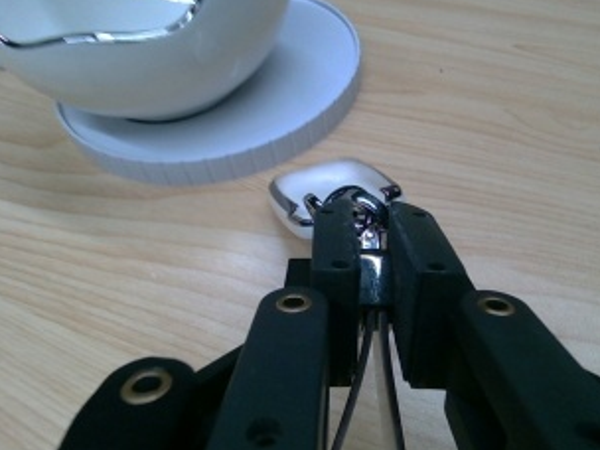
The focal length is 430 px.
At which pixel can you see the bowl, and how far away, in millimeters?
(129, 46), 154 millimeters

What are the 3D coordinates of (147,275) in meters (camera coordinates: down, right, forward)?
(0.020, -0.061, 0.178)

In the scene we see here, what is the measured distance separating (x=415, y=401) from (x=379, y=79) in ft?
0.574

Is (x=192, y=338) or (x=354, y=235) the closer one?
(x=354, y=235)

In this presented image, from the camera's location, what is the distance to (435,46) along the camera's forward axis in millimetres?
253

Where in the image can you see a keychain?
[332,190]

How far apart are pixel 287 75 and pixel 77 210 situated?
4.73 inches

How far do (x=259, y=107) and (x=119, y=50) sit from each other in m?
0.071

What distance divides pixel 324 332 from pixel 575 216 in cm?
15.4

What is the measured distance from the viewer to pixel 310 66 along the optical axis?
0.228 m

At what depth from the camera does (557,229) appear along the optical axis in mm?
168

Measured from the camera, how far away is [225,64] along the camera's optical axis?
176 millimetres

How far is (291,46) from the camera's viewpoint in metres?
0.241

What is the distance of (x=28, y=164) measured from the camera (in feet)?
0.744

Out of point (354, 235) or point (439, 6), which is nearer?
point (354, 235)

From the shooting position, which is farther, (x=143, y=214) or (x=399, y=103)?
(x=399, y=103)

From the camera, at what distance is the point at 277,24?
7.34 inches

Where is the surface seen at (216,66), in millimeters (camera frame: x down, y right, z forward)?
(-63, -33, 173)

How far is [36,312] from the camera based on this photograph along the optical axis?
0.573 ft
